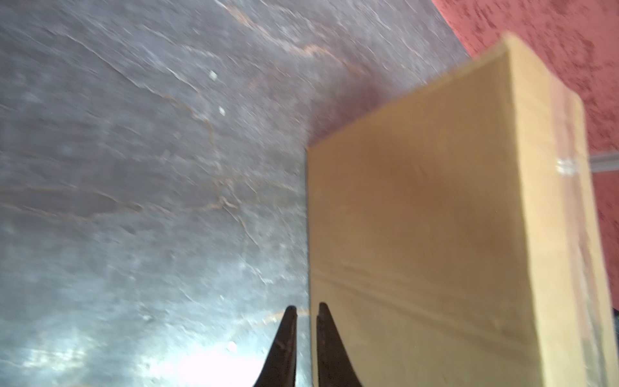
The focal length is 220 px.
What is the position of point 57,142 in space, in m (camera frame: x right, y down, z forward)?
(-0.156, -0.029, 0.136)

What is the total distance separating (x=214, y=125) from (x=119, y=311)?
140mm

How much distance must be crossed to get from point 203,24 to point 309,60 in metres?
0.106

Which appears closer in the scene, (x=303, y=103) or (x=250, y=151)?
(x=250, y=151)

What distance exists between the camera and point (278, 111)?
0.710 feet

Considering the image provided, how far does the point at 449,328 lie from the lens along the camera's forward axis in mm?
112

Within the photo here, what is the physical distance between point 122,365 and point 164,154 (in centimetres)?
13.4

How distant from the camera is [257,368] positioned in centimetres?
18.3

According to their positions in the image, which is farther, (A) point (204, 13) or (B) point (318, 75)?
(B) point (318, 75)

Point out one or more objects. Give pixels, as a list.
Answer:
- box (435,234)

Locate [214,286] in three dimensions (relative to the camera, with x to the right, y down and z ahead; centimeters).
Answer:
(-7.3, 7.0, 17.3)

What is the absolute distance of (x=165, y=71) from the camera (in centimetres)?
16.9

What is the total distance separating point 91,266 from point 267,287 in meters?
0.121

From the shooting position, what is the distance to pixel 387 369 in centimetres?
14.0

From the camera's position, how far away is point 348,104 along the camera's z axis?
0.870 ft

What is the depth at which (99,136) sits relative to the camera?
14.6 centimetres

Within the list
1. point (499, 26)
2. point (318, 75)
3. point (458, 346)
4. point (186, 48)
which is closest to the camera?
point (458, 346)

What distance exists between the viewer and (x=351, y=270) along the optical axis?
0.171m
